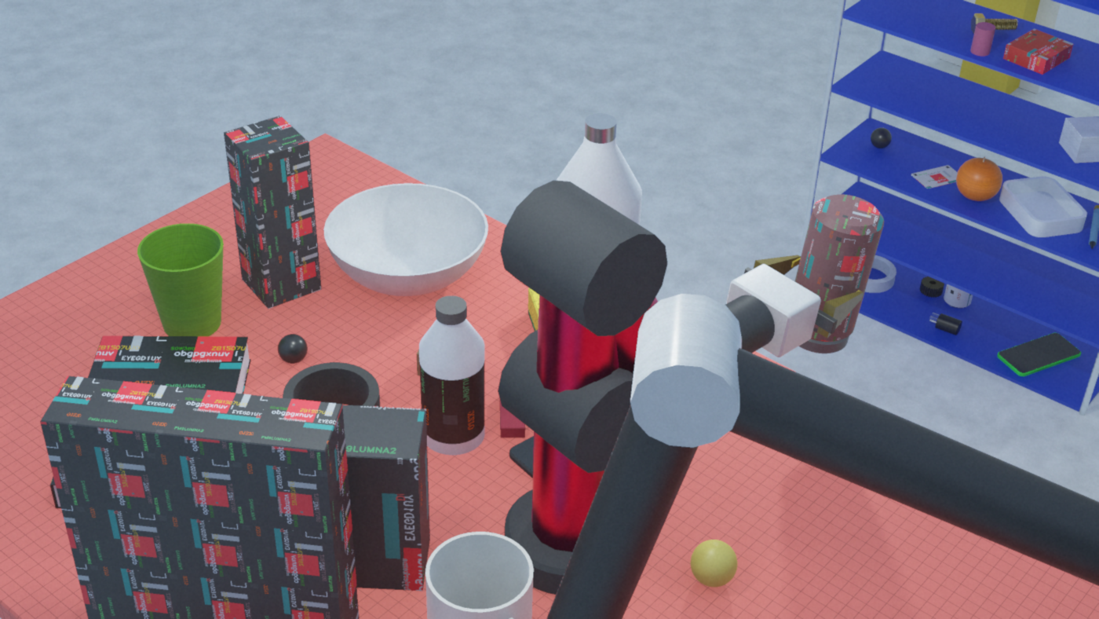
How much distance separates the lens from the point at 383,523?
1296 mm

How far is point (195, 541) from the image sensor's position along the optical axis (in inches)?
46.12

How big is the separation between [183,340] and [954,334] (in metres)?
1.74

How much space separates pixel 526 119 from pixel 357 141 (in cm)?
40.2

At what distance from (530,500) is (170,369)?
41.7 cm

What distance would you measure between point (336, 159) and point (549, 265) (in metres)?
0.84

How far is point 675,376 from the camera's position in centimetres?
80.7

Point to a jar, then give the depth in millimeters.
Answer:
[838,259], 1431 millimeters

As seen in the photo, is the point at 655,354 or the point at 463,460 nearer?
the point at 655,354

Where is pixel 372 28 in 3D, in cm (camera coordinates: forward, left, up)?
(385.2, 45.9, 72.8)

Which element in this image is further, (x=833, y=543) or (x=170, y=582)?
(x=833, y=543)

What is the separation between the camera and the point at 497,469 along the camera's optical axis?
4.844ft

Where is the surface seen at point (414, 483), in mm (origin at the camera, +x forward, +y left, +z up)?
(1265, 115, -148)

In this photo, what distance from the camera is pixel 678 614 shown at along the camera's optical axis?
52.48 inches

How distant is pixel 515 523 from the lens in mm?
1369

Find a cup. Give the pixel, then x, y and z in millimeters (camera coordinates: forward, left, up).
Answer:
[188,289], at (1572, 382, 21)

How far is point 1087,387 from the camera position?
267.1cm

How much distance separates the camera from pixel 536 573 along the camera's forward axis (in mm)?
1335

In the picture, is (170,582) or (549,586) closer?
(170,582)
